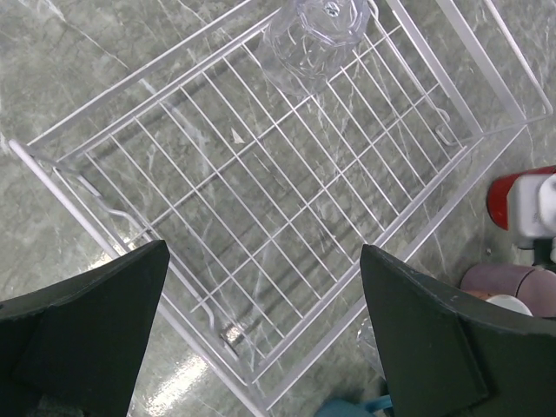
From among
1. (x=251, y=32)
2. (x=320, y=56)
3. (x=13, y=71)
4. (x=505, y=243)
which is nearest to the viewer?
(x=320, y=56)

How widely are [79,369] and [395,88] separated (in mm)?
466

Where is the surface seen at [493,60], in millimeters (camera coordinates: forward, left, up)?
(504, -324, 226)

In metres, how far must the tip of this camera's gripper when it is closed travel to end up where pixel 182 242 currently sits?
0.229

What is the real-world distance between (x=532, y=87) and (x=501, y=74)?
0.063m

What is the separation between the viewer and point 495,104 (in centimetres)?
50.0

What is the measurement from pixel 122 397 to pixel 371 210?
366 millimetres

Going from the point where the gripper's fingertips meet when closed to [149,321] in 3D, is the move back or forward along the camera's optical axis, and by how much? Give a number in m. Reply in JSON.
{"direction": "back", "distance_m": 0.019}

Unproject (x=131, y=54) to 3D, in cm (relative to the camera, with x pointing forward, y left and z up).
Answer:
(35.3, 15.2, 16.4)

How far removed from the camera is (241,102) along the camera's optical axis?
386 mm

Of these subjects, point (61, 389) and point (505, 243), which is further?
point (505, 243)

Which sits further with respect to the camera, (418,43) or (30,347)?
(418,43)

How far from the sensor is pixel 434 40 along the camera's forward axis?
476mm

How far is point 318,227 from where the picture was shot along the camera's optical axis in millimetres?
405

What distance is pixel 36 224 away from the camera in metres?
0.320

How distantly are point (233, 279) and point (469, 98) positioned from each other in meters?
0.419

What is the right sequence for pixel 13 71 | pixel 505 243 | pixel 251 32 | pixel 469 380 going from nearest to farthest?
pixel 469 380
pixel 13 71
pixel 251 32
pixel 505 243

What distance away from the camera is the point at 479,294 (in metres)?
0.369

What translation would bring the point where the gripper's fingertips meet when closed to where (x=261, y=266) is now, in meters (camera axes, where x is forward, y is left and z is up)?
(0.232, 0.012, -0.044)

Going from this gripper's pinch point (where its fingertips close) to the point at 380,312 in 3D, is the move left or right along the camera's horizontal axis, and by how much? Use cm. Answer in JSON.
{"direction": "right", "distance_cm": 4.3}

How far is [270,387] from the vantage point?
37.7 centimetres

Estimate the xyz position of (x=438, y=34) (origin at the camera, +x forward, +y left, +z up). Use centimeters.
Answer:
(47.7, -22.9, 25.0)

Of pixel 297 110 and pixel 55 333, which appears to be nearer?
pixel 55 333

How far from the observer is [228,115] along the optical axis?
1.247 feet

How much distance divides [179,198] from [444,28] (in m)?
0.440

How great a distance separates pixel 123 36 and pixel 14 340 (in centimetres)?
37.2

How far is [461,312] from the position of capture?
76 mm
